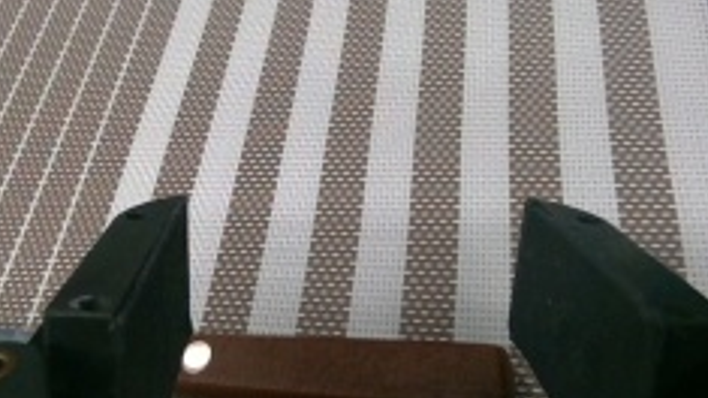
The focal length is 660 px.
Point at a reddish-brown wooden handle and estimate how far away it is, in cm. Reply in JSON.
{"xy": [414, 384], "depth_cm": 12.6}
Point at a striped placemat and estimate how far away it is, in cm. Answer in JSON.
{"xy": [366, 88], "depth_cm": 17.7}
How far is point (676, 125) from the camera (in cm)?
15.0
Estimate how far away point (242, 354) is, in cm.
13.8
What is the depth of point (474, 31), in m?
0.179
